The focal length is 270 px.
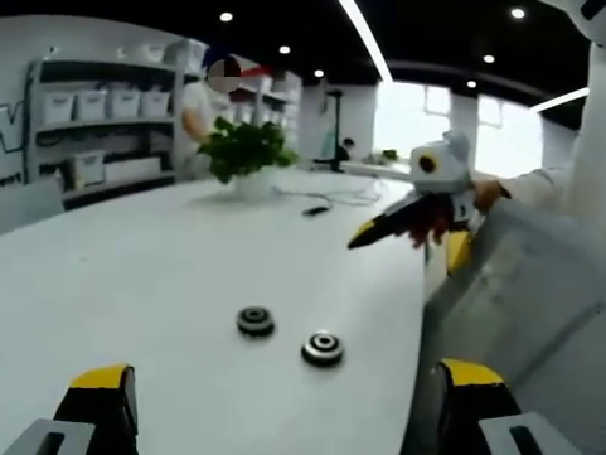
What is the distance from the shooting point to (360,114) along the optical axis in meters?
4.99

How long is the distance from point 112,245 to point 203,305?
0.34 meters

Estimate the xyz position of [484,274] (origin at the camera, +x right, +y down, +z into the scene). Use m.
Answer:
(0.226, 0.053, 0.272)

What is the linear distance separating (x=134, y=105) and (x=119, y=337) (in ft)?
7.64

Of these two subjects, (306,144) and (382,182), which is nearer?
(382,182)

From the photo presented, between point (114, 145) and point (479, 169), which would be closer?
point (114, 145)

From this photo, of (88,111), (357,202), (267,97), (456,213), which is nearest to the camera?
(456,213)

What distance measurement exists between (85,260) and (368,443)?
564mm

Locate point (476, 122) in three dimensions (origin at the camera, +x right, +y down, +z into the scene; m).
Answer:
(3.368, -2.037, 4.080)

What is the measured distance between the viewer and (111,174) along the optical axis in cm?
197.2

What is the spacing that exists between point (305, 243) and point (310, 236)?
54mm

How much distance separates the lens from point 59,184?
1.55m

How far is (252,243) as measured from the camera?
0.55 metres

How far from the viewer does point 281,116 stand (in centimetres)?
427.7

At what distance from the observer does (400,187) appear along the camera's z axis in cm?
158.8

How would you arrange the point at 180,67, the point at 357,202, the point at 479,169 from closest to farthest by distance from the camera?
1. the point at 357,202
2. the point at 180,67
3. the point at 479,169

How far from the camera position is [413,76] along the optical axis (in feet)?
14.35

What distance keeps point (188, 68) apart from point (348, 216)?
251.7 centimetres

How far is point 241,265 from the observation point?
1.473ft

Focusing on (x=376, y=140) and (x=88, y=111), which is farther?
(x=376, y=140)

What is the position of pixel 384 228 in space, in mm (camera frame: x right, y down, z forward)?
(106, 1, 337)

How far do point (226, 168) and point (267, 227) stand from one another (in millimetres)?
354

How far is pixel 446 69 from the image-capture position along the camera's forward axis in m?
3.54
